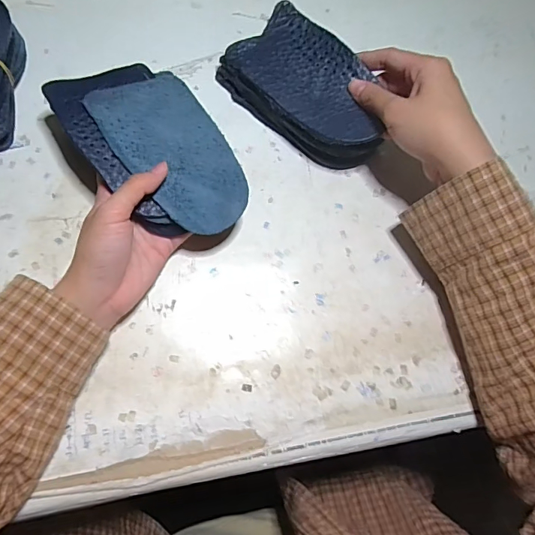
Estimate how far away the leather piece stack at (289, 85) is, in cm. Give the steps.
Endpoints: (228, 45), (372, 154)
Physical size ≈ 15.5 cm
Apparent size = √((372 - 228)² + (154 - 45)²) = 181 px
Focal length ≈ 440 px
Distance = focal length · physical size / apparent size = 440 · 15.5 / 181 = 37.7 cm
